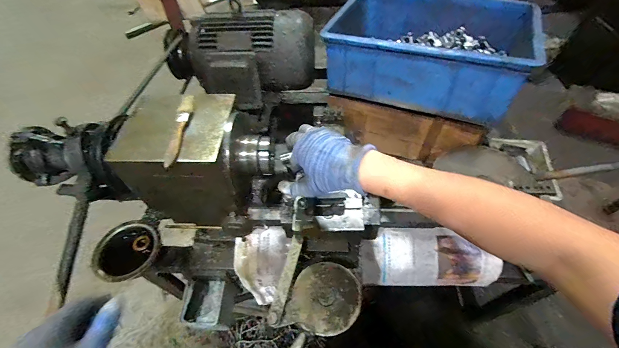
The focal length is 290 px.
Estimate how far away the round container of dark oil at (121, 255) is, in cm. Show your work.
Opposite edges: (93, 251), (159, 251)
Real span parallel to the image plane ≈ 14.2 cm
Span in pixels = 159 − 93 = 66 px
Depth = focal length × real span / span in pixels = 290 × 14.2 / 66 = 62.4 cm
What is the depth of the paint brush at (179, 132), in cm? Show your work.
Opposite edges: (190, 94), (165, 169)
Real span parallel to the image plane ≈ 12.3 cm
Span in pixels = √((190 − 165)² + (169 − 94)²) = 79 px
Depth = focal length × real span / span in pixels = 290 × 12.3 / 79 = 45.2 cm
